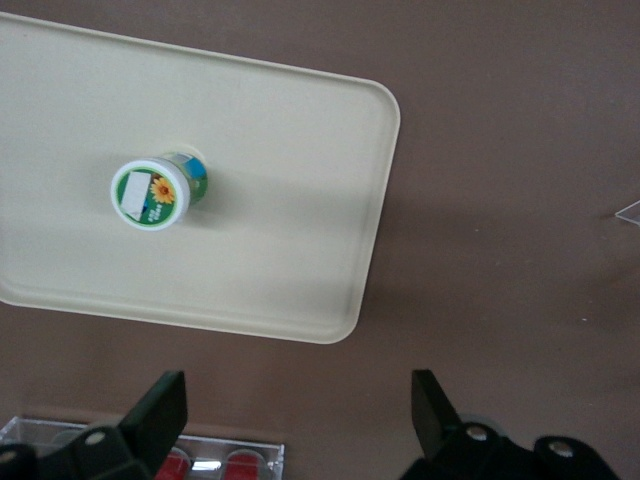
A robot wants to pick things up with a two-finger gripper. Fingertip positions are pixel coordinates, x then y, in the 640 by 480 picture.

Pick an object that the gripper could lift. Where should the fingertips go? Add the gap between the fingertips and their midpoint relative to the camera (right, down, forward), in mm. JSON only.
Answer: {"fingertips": [[136, 146], [187, 227]], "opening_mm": 75, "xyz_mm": [-132, -43, 314]}

